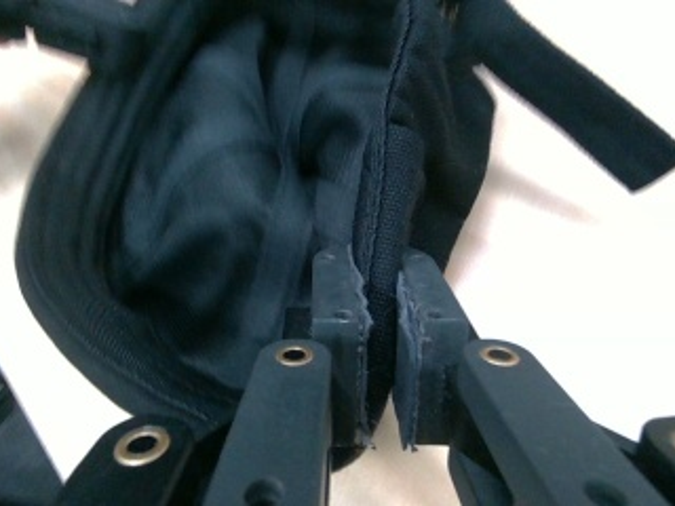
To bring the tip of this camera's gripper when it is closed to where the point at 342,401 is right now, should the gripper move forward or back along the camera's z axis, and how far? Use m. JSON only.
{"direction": "back", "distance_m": 0.034}

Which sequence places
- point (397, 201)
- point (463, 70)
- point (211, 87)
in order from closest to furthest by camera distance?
1. point (397, 201)
2. point (463, 70)
3. point (211, 87)

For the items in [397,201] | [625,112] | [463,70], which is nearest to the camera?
[397,201]

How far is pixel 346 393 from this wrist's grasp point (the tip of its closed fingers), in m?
0.038

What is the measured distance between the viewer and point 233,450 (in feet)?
0.171

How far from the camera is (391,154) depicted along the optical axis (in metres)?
0.102

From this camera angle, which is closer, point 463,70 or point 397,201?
point 397,201

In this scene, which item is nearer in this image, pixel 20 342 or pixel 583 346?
pixel 583 346

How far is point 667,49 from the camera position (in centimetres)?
16.4

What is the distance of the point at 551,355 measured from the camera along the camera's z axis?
12.8cm

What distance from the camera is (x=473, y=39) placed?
0.139 metres

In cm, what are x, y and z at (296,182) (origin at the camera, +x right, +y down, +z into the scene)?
(-1.5, -2.5, 16.3)

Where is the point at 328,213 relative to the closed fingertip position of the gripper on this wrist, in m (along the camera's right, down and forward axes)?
(-0.009, -0.018, 0.028)

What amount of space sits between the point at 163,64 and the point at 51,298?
0.097m

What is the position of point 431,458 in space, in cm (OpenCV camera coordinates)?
(2.5, 5.5, 12.3)

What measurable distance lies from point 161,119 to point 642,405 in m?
0.181

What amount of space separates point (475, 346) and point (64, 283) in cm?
13.2

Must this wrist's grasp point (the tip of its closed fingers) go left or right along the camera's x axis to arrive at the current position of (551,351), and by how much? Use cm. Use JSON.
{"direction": "right", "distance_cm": 5.3}

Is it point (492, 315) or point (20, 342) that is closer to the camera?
point (492, 315)

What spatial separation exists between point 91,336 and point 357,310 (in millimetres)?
95

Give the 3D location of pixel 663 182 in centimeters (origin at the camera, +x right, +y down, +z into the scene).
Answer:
(10.0, -2.2, 14.2)

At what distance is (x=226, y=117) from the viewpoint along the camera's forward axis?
170 millimetres

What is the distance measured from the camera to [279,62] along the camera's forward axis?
0.192 m

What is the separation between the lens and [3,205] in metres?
0.221

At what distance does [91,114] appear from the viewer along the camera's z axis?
17.1 cm

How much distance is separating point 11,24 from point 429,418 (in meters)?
0.191

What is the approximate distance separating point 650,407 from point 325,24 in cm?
17.5
